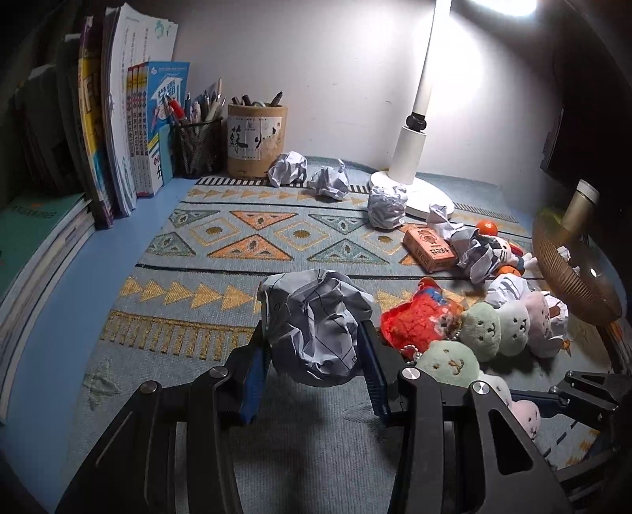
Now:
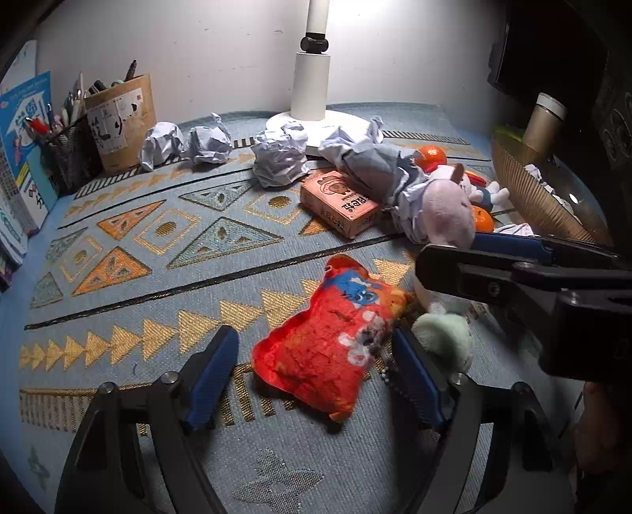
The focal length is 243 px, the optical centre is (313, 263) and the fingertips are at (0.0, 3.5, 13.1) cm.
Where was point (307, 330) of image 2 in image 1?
[411, 311]
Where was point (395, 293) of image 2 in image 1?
[459, 304]
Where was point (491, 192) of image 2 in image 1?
[525, 260]
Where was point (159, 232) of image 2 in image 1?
[296, 235]
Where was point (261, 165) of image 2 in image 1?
[376, 210]
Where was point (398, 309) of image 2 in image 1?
[459, 312]
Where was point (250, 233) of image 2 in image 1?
[367, 254]
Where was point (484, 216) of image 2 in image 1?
[517, 275]
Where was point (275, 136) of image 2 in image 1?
[390, 193]
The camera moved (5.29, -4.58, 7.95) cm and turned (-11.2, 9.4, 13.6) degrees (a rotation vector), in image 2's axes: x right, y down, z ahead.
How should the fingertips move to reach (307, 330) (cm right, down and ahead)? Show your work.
In image 1: (411, 311)
Lens distortion: small
With the camera's turn undone = (411, 311) rotated by (11.2, -9.4, -13.6) degrees = (369, 244)
Parallax in y = 244 - 330 = -86 px
Pixels from centre = 244 - 263 = -19 px
Depth = (focal length * move down - pixels from centre * move ahead) / parallax = (243 * (-4.58) - (-19) * 7.95) / (-86) = (-1112.94 - (-151.05)) / (-86) = -961.89 / (-86) = 11.2 cm
Right of the camera = (x - centre x) * depth / focal length = (307 - 313) * 11.2 / 243 = -0.3 cm
Down from the camera = (y - centre y) * depth / focal length = (330 - 263) * 11.2 / 243 = 3.1 cm
Offset = (right, down, depth) - fingertips = (-0.3, 3.1, 11.2) - (0.0, 3.5, 13.1) = (-0.3, -0.4, -1.9) cm
Would the fingertips close on that exact spot? yes
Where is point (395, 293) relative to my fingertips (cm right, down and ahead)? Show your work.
In image 1: (459, 304)
Lens distortion: large, but it mostly cancels out here
With the camera's turn undone = (459, 304) rotated by (11.2, -9.4, -13.6) degrees = (409, 227)
Parallax in y = 227 - 293 = -66 px
Pixels from centre = 227 - 263 = -36 px
Depth = (focal length * move down - pixels from centre * move ahead) / parallax = (243 * (-4.58) - (-36) * 7.95) / (-66) = (-1112.94 - (-286.2)) / (-66) = -826.74 / (-66) = 12.5 cm
Right of the camera ≈ 4.4 cm
Down from the camera ≈ 1.6 cm
Offset = (right, down, depth) - fingertips = (4.4, 1.6, 12.5) - (0.0, 3.5, 13.1) = (4.4, -1.9, -0.6) cm
Would the fingertips close on that exact spot? no
